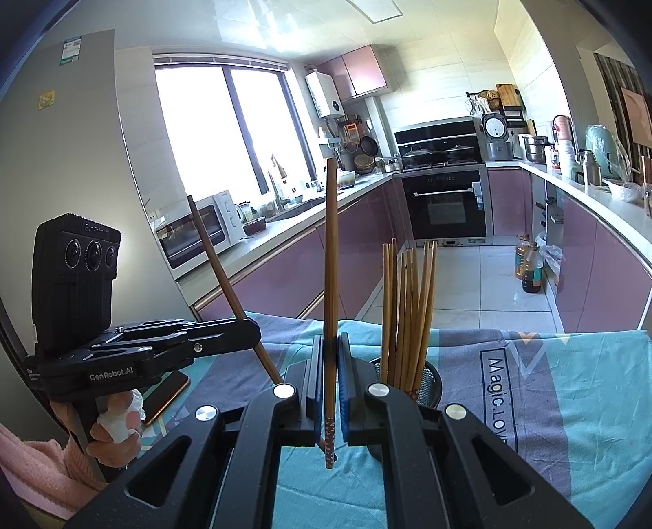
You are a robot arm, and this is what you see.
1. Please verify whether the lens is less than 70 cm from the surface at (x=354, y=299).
no
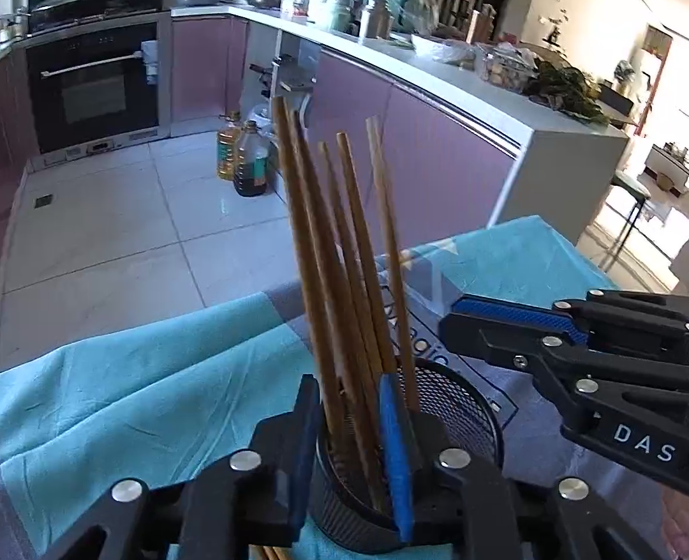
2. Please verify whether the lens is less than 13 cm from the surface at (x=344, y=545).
no
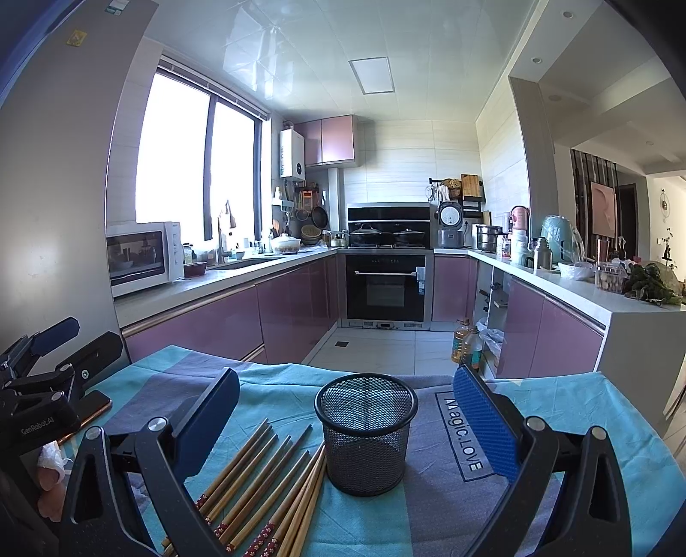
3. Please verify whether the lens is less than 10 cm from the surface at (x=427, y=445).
no
